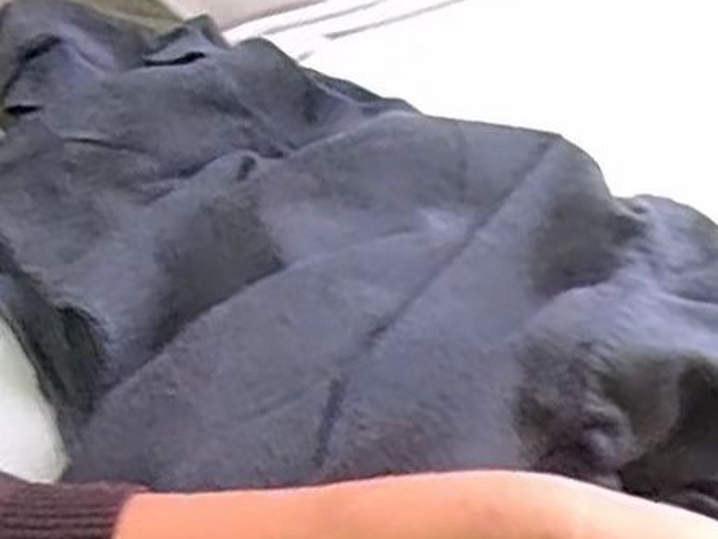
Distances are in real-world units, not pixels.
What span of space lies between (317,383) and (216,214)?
98mm

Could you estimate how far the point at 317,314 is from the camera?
1.224 feet

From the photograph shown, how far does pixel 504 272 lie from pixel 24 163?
214mm

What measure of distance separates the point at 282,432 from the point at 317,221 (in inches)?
3.75

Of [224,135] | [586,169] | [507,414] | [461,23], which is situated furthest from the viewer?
[461,23]

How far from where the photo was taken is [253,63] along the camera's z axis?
507mm

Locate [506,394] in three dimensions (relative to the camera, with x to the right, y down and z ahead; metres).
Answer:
(0.045, 0.039, 0.338)

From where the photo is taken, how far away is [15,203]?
45.9 centimetres

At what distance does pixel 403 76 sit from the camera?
65.5 centimetres

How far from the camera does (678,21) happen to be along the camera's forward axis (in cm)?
71.5

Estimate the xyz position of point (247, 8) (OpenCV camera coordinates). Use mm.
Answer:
(-61, -141, 581)

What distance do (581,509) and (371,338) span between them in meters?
0.13

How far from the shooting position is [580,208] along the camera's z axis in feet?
1.37

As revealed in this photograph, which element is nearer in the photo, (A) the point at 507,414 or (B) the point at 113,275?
(A) the point at 507,414

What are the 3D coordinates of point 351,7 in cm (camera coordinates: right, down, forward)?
(-0.4, -14.9, 61.7)

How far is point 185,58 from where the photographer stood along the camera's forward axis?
1.649 ft

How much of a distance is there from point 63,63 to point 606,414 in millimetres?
296

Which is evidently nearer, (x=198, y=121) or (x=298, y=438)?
(x=298, y=438)

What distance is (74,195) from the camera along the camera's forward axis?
46.1 centimetres

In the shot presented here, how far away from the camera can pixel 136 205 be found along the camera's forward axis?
456mm

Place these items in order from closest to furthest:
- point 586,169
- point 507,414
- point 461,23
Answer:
point 507,414
point 586,169
point 461,23

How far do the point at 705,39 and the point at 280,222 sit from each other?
17.08 inches
